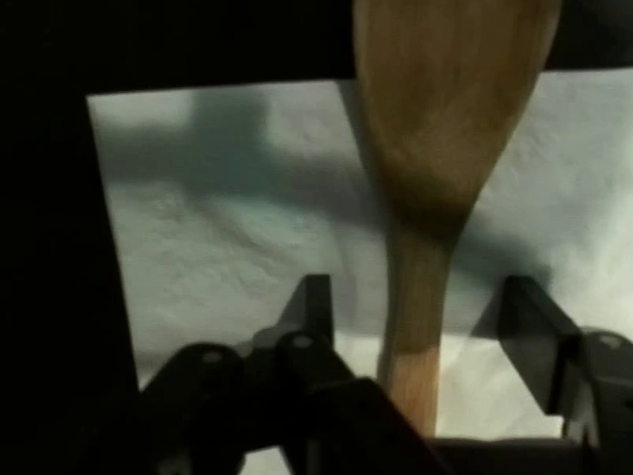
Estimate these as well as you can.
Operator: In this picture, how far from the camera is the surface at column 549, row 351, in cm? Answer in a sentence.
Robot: The surface at column 549, row 351 lies at roughly 13.3 cm from the camera.
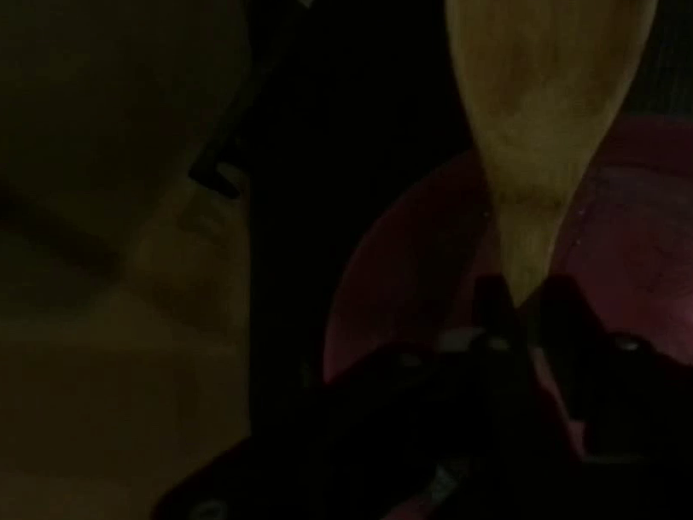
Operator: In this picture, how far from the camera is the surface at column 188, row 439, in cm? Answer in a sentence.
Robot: The surface at column 188, row 439 lies at roughly 36.1 cm from the camera.
